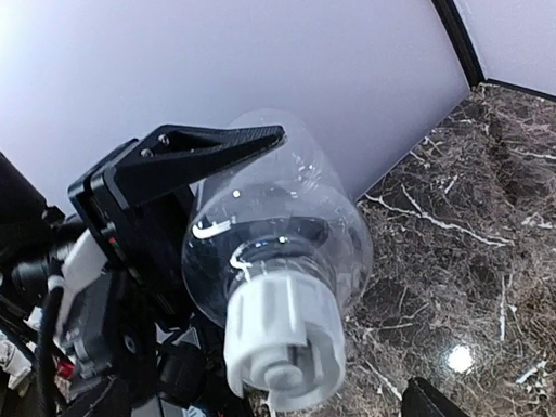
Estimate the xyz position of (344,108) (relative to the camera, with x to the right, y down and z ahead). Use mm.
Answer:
(116, -174, 628)

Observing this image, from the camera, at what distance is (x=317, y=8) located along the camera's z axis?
0.54 m

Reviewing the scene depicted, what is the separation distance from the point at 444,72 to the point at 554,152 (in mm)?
304

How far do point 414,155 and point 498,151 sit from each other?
15.9cm

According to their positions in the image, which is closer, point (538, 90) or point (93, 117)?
point (93, 117)

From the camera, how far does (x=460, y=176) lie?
545mm

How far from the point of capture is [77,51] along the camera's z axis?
0.45 meters

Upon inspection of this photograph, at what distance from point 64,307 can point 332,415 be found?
15.62 inches

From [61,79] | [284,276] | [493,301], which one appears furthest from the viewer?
[61,79]

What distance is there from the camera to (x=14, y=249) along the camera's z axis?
183 mm

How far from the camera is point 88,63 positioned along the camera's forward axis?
45.8 centimetres

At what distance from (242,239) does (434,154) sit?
582mm

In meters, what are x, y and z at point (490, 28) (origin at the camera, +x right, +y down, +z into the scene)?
(0.396, -0.333, 0.558)

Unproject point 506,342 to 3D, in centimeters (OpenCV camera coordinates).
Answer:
(25.8, 14.9, 34.4)

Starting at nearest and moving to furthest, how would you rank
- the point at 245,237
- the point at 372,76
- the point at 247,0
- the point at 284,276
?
1. the point at 284,276
2. the point at 245,237
3. the point at 247,0
4. the point at 372,76

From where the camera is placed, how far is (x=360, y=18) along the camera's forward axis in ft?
1.87

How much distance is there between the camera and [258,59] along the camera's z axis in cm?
54.4

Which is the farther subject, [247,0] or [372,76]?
[372,76]

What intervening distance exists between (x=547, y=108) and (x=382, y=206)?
346mm

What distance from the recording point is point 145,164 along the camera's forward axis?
152 millimetres

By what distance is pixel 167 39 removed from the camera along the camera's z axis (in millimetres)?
485

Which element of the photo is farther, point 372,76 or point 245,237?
point 372,76

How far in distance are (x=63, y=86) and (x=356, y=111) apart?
484mm
